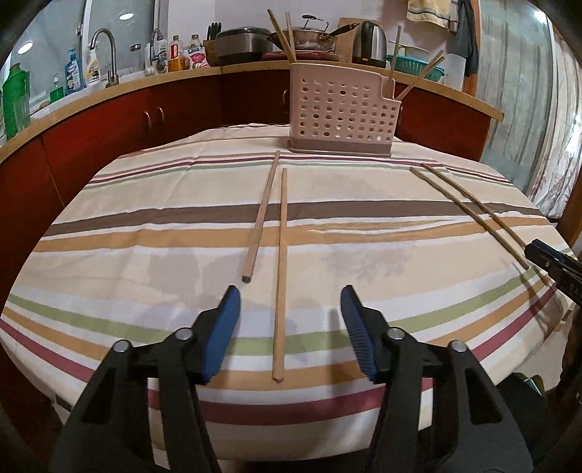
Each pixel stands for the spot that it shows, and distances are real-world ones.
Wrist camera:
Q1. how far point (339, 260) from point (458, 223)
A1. around 175 millimeters

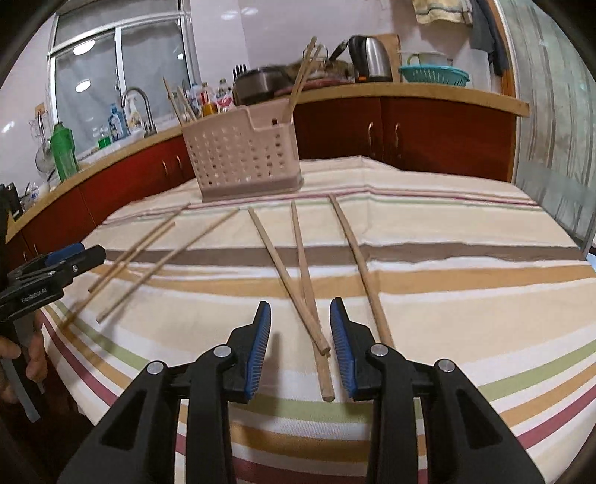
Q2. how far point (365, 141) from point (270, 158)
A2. around 429 millimeters

